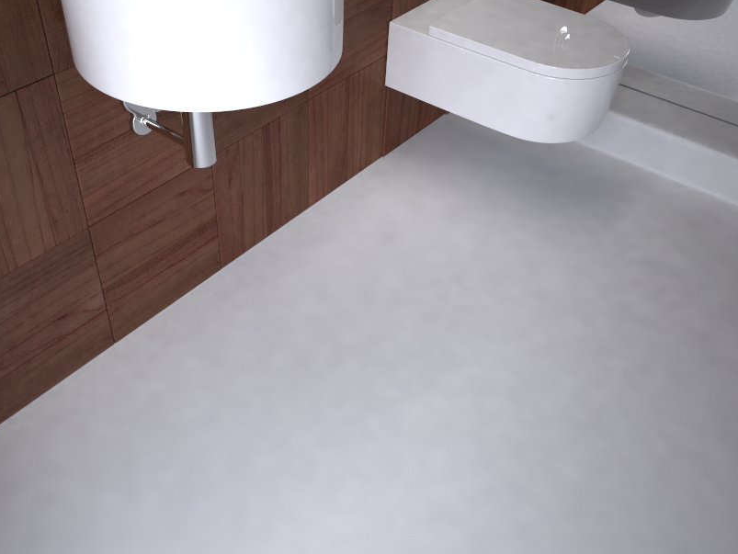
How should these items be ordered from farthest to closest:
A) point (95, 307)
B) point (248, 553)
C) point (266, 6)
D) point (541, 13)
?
point (541, 13) > point (95, 307) > point (248, 553) > point (266, 6)

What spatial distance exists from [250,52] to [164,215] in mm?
676

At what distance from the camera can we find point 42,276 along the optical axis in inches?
58.1

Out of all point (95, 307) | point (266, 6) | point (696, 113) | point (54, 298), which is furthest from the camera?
point (696, 113)

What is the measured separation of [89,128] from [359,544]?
86 cm

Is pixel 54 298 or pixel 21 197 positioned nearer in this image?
pixel 21 197

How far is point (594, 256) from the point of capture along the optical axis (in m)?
2.02

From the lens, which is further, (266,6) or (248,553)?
(248,553)

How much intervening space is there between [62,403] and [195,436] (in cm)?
28

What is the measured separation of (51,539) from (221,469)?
1.02 feet

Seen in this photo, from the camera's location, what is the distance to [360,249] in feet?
6.56

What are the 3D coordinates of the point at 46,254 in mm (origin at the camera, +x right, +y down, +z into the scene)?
(-583, -40, 1458)

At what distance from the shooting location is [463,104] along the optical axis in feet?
6.59

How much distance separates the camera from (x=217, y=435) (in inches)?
61.7

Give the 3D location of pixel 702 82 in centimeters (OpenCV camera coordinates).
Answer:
(92, -54, 226)

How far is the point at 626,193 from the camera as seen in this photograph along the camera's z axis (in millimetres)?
2230

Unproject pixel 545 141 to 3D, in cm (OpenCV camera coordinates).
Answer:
(42, -32, 196)

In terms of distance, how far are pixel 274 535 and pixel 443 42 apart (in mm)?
1192

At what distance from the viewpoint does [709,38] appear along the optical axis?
2187 millimetres

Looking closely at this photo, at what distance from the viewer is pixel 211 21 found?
1025 millimetres

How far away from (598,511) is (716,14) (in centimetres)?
138

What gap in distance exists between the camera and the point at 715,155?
2.18 metres

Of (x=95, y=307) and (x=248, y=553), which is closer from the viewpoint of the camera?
(x=248, y=553)
